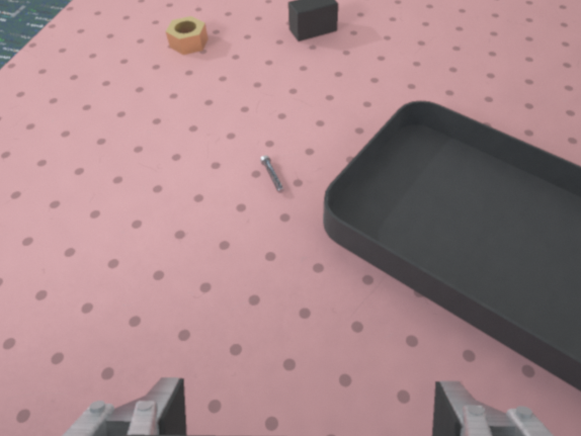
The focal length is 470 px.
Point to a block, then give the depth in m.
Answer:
[313, 16], 0.510 m

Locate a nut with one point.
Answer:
[187, 40]

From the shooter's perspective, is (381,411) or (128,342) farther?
(128,342)

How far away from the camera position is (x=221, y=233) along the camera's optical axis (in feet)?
1.249

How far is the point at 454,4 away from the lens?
564 mm

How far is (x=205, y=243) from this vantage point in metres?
0.375

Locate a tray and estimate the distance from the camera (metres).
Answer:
(494,239), 0.365 metres

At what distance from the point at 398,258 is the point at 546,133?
22.4cm

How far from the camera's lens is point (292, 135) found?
44.3 centimetres

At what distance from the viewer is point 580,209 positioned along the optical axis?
37.9 centimetres

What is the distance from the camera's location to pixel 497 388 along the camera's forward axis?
0.992 feet

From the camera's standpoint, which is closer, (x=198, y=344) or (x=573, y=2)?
(x=198, y=344)

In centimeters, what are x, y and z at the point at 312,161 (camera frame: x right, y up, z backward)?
(2.0, 5.1, -42.3)

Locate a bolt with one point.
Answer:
(271, 173)

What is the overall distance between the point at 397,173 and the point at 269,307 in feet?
0.539

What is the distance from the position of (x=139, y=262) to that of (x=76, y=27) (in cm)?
34.8

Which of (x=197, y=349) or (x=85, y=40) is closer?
(x=197, y=349)

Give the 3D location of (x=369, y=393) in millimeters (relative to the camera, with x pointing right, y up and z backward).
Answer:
(52, -114, -304)

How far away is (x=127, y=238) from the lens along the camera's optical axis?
0.381 m

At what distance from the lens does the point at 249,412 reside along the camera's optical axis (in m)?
0.300

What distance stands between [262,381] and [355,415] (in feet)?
0.209
